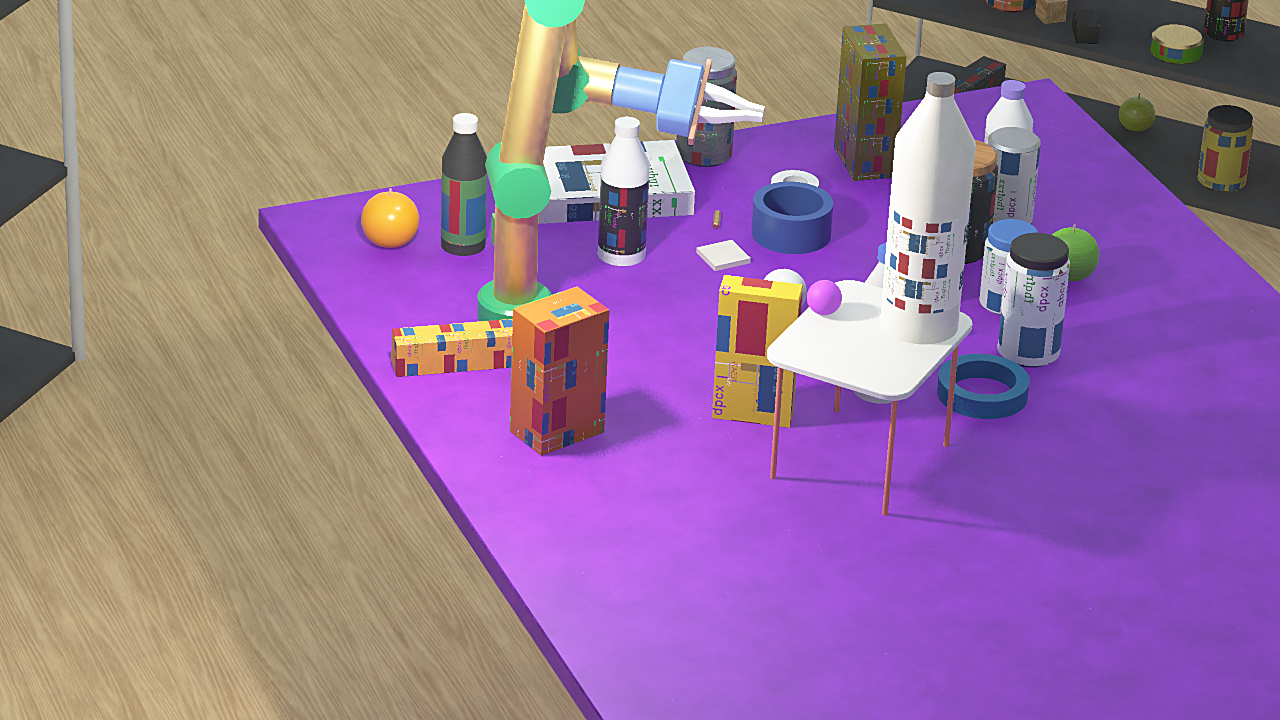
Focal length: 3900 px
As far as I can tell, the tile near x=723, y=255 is 482 centimeters from the camera.
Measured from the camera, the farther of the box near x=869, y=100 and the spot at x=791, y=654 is the box near x=869, y=100.
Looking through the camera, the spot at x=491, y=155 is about 459 centimeters away.
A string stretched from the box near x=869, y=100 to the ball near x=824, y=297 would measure 65 centimeters.
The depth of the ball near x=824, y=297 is 437 centimeters.
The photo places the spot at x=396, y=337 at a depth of 455 centimeters.
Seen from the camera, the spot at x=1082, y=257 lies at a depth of 478 centimeters.
